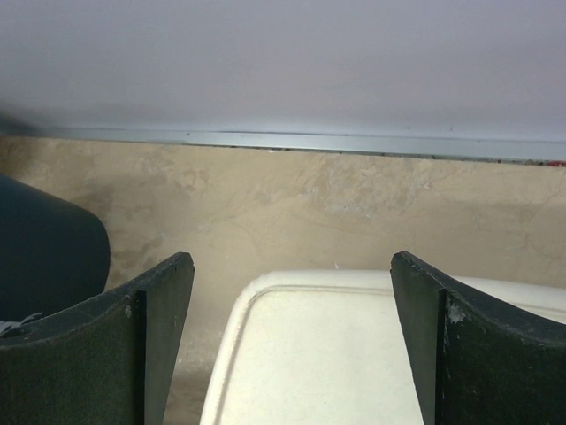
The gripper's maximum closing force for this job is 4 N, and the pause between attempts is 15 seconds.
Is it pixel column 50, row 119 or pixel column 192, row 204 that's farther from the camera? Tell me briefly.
Pixel column 50, row 119 is further away.

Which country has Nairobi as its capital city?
Kenya

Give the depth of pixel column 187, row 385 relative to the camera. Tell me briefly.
I'd estimate 46.5 cm.

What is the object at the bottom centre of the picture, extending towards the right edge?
It is a cream-coloured, container-like object with a raised rim and a rounded corner.

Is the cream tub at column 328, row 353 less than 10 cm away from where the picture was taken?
no

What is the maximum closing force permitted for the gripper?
4 N

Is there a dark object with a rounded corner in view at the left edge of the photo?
Yes, a dark object with a rounded corner is visible at the left edge.

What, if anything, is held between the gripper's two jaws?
Nothing appears to be held between the jaws, which are open.

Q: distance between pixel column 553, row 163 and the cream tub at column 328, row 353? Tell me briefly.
It's about 34.8 cm.

